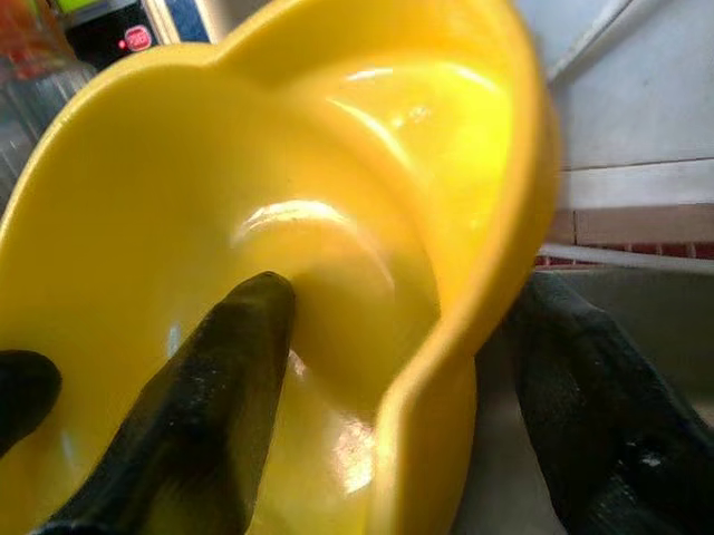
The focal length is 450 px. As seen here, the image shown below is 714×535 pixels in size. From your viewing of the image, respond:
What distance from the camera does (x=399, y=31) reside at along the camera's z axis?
68 millimetres

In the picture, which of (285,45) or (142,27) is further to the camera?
(142,27)

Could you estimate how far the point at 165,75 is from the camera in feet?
0.281

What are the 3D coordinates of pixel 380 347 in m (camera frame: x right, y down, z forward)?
(0.005, 0.019, 0.099)

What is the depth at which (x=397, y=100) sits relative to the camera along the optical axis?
7.4 centimetres

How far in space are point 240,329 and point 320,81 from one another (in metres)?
0.045

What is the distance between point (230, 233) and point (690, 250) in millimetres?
337

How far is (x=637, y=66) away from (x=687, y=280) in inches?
6.25

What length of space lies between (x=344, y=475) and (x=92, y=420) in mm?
71

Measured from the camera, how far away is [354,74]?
0.076 meters

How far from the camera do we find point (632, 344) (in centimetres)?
7.0

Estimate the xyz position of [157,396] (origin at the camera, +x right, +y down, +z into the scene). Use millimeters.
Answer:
(-27, 18, 61)

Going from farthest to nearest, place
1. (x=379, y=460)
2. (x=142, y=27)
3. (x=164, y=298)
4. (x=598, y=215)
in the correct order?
(x=598, y=215), (x=142, y=27), (x=164, y=298), (x=379, y=460)

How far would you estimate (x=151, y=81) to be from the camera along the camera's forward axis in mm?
88

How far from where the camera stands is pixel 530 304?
2.72 inches

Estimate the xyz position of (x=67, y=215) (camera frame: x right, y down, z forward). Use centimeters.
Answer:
(-7.0, -1.1, 10.8)

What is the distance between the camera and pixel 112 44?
0.263 metres

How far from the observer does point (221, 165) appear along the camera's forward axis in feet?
0.353

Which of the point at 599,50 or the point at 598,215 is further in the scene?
the point at 598,215

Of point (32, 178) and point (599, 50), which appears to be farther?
point (599, 50)

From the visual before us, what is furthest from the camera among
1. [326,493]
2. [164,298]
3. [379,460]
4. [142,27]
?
[142,27]

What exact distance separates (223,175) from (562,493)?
9.4 cm
